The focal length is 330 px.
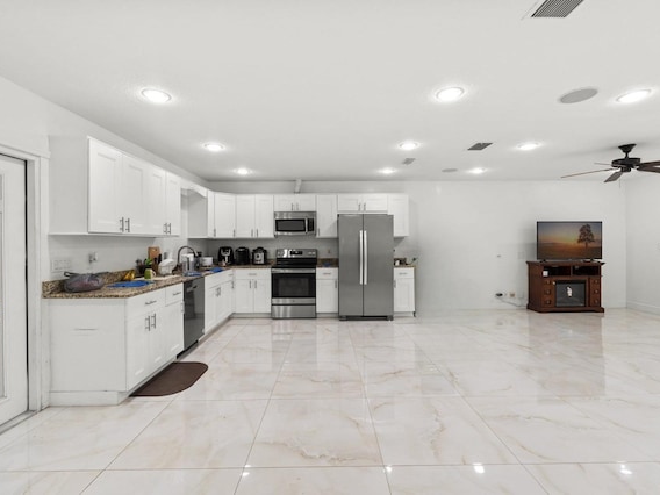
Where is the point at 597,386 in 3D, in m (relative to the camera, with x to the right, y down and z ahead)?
(2.40, 1.24, 3.00)

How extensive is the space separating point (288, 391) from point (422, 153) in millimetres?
3403

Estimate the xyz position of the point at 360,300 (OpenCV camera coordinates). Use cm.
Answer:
(53, 90, 568)

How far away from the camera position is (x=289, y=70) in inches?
92.0

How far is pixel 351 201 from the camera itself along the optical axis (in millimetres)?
6031

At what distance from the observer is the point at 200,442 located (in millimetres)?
2182

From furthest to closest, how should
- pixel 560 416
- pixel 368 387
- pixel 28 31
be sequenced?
pixel 368 387 → pixel 560 416 → pixel 28 31

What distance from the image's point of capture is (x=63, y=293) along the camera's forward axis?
9.09 feet

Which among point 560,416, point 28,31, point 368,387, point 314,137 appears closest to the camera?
point 28,31

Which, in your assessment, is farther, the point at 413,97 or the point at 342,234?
the point at 342,234

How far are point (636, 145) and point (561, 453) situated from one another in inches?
161

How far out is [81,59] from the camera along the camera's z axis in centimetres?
218

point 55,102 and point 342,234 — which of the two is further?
point 342,234

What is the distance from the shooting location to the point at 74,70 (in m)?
2.31

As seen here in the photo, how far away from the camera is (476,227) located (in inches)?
256

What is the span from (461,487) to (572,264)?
575 centimetres

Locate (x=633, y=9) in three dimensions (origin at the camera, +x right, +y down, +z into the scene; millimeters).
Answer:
(1575, -1231, 1731)

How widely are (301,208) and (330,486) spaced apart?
188 inches

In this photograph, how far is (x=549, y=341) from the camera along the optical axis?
4389 mm

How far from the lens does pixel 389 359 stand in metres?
3.75

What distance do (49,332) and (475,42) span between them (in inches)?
148

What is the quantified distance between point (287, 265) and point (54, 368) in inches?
144
